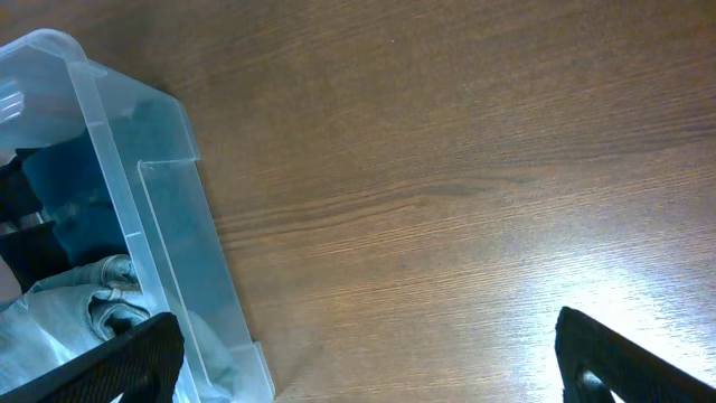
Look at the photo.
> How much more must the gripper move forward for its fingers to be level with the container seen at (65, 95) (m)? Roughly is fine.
0.25 meters
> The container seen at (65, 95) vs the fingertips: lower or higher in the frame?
Higher
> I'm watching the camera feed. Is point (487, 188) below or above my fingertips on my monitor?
Above
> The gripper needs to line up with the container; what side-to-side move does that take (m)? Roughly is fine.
Left by 0.25 meters
